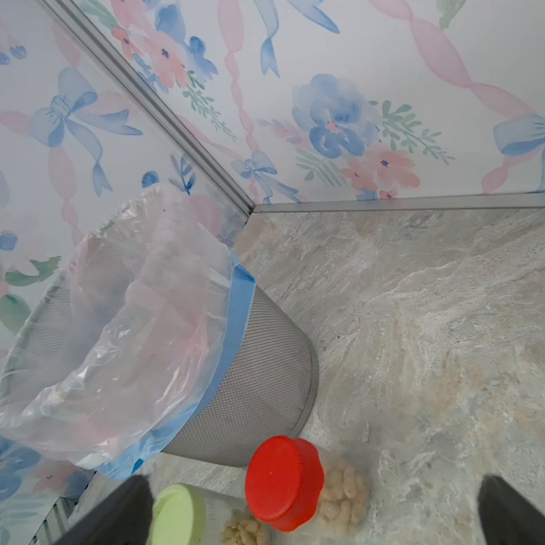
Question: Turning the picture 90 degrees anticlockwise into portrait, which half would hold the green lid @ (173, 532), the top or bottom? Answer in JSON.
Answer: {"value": "bottom"}

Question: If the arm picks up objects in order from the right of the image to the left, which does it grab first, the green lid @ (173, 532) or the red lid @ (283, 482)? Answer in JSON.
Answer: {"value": "the red lid"}

